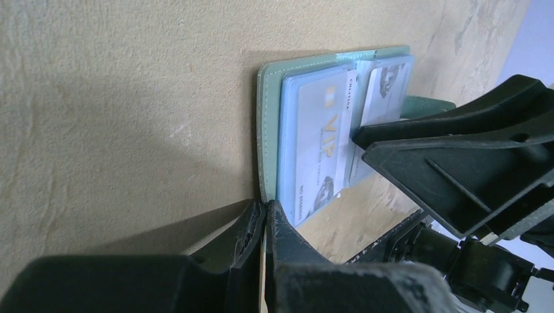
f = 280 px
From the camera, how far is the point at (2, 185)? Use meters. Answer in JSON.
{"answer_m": 0.075}
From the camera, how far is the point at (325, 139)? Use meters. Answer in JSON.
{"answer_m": 0.160}
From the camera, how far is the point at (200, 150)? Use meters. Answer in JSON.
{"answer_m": 0.116}
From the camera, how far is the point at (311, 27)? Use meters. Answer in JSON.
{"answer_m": 0.136}
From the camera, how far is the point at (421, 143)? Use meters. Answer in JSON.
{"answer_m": 0.159}
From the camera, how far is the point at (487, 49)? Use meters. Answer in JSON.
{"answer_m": 0.410}
